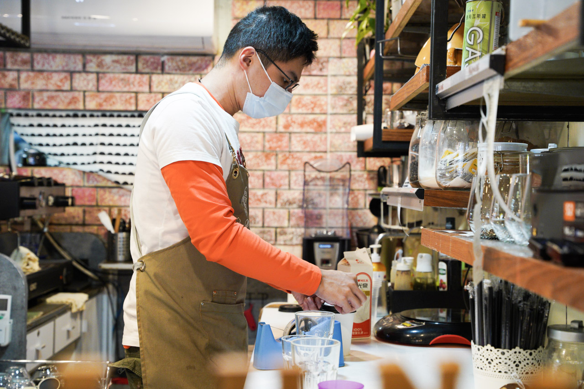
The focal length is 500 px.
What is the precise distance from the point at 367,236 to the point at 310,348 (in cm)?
200

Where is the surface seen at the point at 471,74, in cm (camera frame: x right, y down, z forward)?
(30, -20, 82)

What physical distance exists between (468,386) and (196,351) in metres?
0.71

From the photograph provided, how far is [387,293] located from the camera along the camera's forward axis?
87.7 inches

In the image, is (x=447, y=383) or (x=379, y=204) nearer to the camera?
(x=447, y=383)

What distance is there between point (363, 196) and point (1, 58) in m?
2.69

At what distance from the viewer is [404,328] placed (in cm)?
162

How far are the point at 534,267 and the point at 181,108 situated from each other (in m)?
0.94

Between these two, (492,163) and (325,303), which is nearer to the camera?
(492,163)

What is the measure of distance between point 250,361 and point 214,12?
263cm

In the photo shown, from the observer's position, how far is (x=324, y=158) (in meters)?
3.45

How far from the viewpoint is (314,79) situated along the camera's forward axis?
136 inches

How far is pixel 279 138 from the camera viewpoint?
3.46 metres

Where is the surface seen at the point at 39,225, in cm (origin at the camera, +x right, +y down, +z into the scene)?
(-175, 22, 344)

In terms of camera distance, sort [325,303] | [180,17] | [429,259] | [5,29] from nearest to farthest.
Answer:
[325,303], [429,259], [5,29], [180,17]

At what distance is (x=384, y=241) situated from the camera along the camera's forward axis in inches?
103

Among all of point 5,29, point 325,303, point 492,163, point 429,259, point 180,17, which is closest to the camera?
point 492,163

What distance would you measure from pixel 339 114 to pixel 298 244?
95 cm

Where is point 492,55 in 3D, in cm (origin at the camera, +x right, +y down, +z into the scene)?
(29, -20, 72)

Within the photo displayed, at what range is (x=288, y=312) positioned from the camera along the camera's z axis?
2.16 metres

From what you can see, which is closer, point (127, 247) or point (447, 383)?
point (447, 383)

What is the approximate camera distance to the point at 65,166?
138 inches

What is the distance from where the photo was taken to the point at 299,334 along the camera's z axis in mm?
1212
